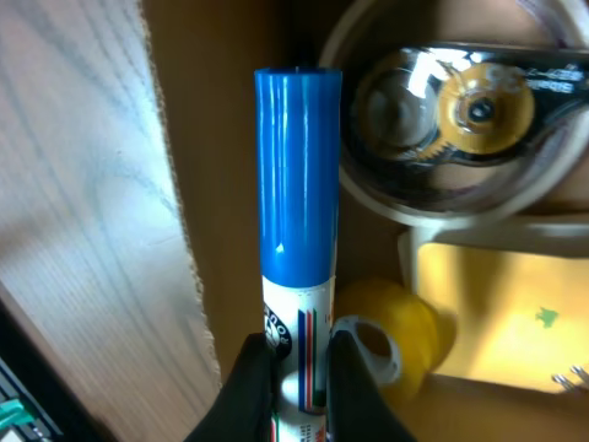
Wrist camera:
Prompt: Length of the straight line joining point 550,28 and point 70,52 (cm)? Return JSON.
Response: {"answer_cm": 20.7}

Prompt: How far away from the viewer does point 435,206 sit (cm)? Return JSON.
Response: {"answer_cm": 15.2}

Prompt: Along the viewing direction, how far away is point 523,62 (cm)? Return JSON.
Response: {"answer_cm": 11.5}

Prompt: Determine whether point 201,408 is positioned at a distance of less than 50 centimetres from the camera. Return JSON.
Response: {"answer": true}

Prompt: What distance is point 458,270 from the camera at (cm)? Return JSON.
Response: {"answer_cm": 15.5}

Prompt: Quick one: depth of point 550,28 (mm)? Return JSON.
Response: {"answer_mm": 132}

